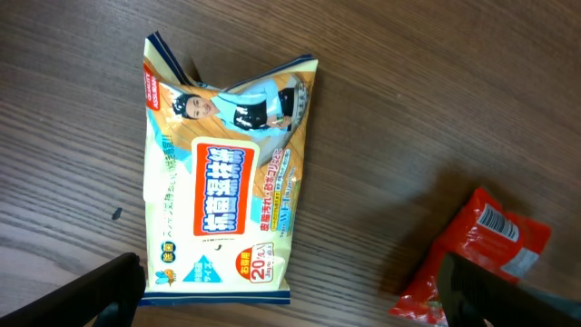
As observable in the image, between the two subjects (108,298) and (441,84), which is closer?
(108,298)

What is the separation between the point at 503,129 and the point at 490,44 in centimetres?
8.5

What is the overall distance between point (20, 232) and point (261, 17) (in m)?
0.27

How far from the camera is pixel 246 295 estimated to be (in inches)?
10.48

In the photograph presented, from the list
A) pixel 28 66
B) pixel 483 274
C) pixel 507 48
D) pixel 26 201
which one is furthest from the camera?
pixel 507 48

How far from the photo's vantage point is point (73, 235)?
25.8cm

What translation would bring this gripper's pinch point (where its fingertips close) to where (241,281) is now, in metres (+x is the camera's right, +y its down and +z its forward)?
(-0.043, 0.071, 0.167)

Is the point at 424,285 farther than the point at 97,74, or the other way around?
the point at 424,285

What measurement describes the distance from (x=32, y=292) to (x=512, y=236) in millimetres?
454

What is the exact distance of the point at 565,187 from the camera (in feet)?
1.05

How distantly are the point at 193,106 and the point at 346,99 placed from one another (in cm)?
13.5

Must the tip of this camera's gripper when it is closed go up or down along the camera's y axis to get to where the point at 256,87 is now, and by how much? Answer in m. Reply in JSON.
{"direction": "up", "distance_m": 0.085}

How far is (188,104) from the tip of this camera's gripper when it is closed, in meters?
0.13

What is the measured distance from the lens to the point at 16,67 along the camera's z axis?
21.9 centimetres

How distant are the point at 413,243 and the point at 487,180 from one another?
0.333 ft

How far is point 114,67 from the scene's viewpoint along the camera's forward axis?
22.9cm

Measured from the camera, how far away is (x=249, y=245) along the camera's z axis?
25.7 cm

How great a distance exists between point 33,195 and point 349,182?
27.6 centimetres

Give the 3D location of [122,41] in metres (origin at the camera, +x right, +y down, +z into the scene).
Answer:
(-0.129, -0.094, 0.225)

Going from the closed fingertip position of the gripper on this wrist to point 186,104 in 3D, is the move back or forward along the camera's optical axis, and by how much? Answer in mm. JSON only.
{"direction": "forward", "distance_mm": 92}

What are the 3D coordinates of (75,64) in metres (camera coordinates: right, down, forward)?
(-0.165, -0.076, 0.224)

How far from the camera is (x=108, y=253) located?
26.7 cm

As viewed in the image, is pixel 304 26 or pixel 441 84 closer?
pixel 304 26

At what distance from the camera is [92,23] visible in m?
0.22

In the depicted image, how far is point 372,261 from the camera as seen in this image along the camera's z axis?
310 millimetres

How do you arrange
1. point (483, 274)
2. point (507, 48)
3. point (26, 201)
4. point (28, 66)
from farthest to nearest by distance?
point (507, 48) → point (26, 201) → point (28, 66) → point (483, 274)

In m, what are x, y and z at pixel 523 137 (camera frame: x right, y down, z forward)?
(0.238, -0.027, 0.298)
